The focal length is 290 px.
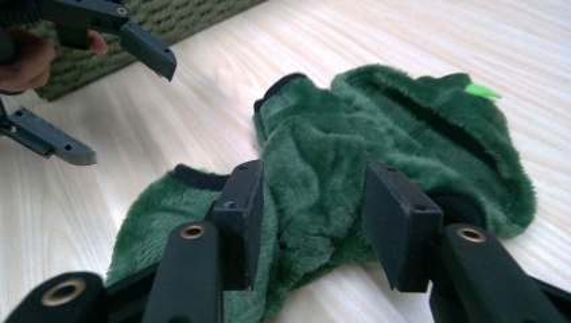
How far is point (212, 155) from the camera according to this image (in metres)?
0.231

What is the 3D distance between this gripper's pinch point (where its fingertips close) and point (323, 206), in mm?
50

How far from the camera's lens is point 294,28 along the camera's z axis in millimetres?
315

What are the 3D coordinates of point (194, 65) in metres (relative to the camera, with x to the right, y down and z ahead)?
(-0.094, -0.100, 0.302)

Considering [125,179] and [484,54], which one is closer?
[125,179]

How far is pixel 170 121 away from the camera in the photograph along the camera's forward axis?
0.852 feet

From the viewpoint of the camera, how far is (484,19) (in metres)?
0.284

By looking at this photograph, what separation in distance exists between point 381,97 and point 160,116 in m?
0.191

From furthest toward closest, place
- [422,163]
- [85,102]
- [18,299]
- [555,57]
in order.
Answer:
[85,102] → [555,57] → [18,299] → [422,163]

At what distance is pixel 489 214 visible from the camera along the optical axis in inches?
6.26

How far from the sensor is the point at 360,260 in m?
0.163

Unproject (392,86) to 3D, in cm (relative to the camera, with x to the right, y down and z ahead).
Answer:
(7.6, -5.3, 20.7)

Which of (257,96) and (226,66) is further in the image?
(226,66)

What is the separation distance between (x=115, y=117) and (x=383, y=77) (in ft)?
0.787

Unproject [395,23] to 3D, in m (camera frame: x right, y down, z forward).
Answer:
(0.113, -0.141, 0.298)

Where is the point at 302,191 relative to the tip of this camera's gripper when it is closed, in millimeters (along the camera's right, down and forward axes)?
(1, 10, 49)

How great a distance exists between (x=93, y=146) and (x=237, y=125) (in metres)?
0.130

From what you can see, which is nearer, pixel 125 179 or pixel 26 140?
pixel 26 140

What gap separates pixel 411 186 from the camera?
8.3 cm

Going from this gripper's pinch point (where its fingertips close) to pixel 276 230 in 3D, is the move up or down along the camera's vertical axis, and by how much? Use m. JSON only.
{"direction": "down", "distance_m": 0.031}

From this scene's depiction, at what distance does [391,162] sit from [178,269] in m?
0.122

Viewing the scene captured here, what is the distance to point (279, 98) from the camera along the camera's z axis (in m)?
0.209

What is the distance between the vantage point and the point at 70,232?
0.687 feet

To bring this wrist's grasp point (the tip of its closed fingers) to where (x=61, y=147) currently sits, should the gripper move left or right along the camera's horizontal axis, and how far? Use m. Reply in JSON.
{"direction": "left", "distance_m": 0.128}

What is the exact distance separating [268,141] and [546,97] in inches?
8.44

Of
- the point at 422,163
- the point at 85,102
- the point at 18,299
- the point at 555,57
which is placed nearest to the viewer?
the point at 422,163

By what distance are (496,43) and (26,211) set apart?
16.50 inches
